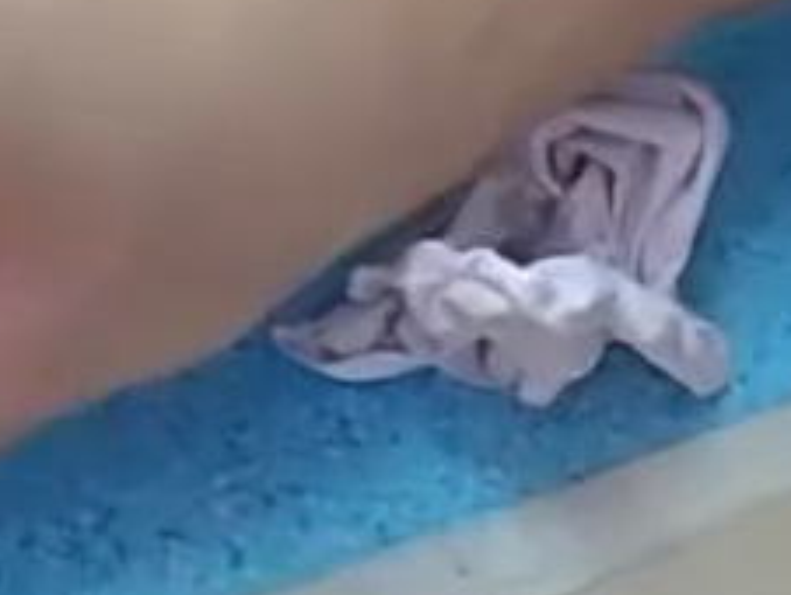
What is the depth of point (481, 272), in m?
0.28
